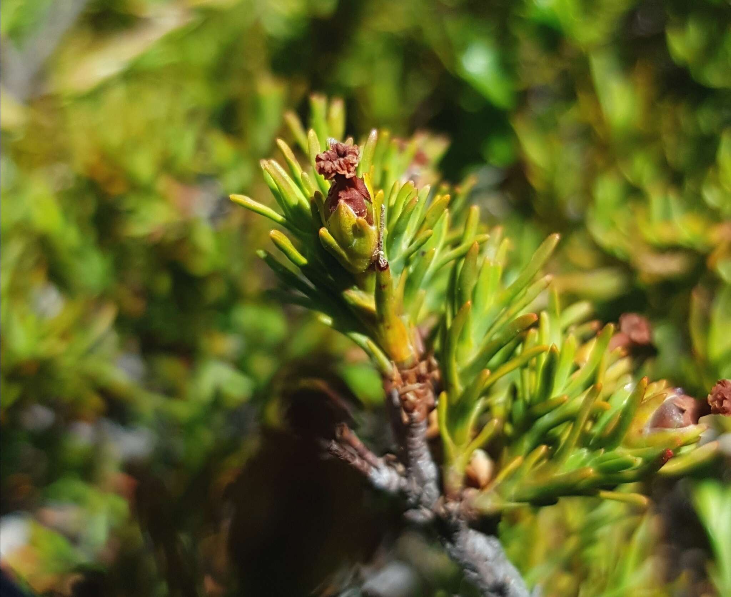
Operator: width check, the cluster of leaves near x=473, y=332 vs 2 inches: is it wider
A) No
B) Yes
Robot: A) No
Operator: how far is the brown flower bud near x=344, y=180 from the reddish brown seed capsule near x=677, y=412 in real life
A) 1.2 inches
B) 2.4 inches
Robot: A) 1.2 inches
Operator: How long is the cluster of leaves near x=473, y=332 at its longest point?
A) 3.0 inches
B) 5.9 inches
C) 1.5 inches
Robot: C) 1.5 inches
Operator: What's the distance to the grey bark branch near x=420, y=472 from the camera position?
A) 2.9 inches
B) 5.2 inches
Robot: A) 2.9 inches
